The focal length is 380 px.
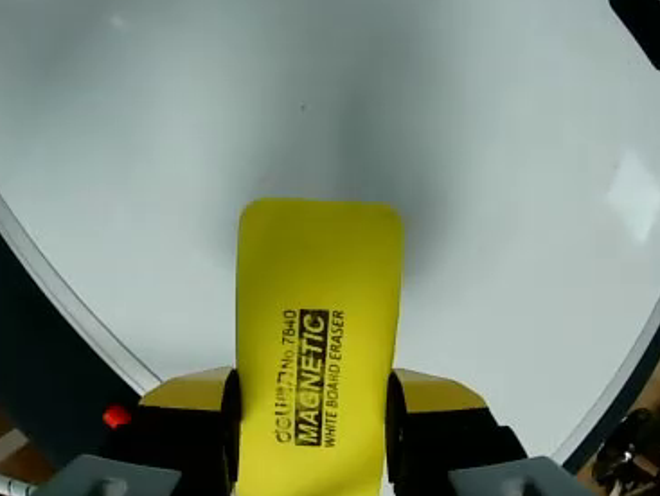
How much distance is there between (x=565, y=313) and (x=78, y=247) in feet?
0.926

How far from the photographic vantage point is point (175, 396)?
8.4 cm

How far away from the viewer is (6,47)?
16.7 centimetres

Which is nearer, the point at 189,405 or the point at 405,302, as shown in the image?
the point at 189,405

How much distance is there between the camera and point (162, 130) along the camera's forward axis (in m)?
0.177

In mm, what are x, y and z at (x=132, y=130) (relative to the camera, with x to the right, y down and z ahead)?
(-106, -61, 176)

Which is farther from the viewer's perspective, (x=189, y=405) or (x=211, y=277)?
(x=211, y=277)

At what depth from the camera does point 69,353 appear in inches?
7.19

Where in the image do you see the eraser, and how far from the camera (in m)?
(317, 345), 0.099 m

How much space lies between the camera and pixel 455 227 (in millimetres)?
186

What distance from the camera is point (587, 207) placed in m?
0.190

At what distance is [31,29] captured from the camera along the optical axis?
16.7cm

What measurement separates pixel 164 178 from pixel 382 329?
13.7 centimetres

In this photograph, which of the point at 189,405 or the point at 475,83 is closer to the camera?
the point at 189,405

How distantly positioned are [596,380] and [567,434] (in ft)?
0.135

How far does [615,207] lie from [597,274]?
4.4 centimetres

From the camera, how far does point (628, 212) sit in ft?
0.629

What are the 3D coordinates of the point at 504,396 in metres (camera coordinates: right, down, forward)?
(0.102, 0.089, 0.194)
